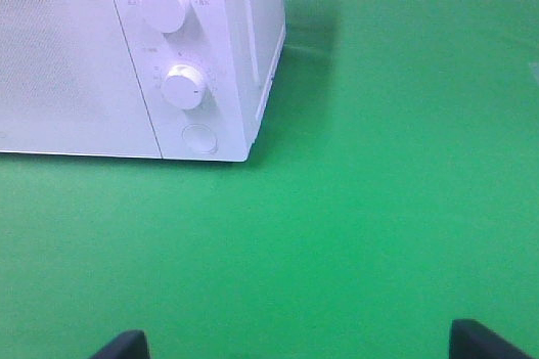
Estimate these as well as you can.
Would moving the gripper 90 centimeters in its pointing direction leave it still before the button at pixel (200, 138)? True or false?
false
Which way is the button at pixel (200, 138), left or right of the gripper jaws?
left
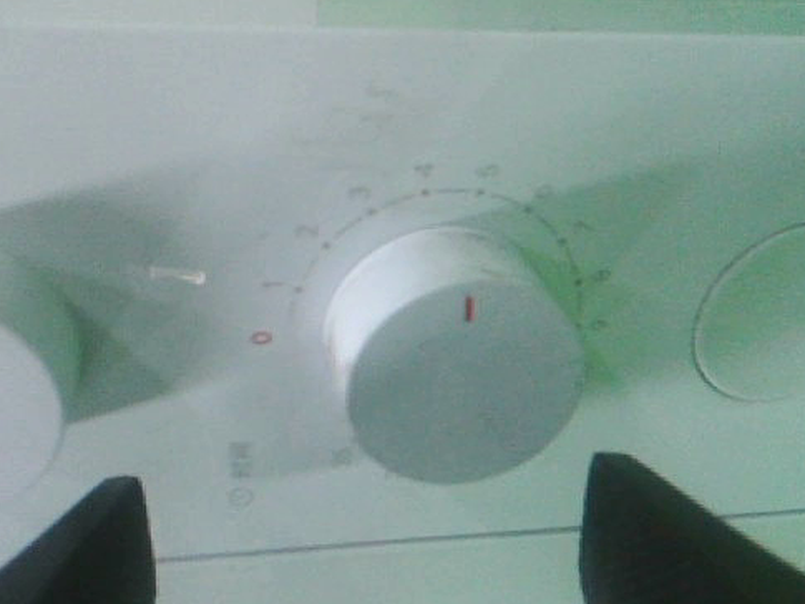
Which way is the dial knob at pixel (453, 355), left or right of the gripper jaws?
right
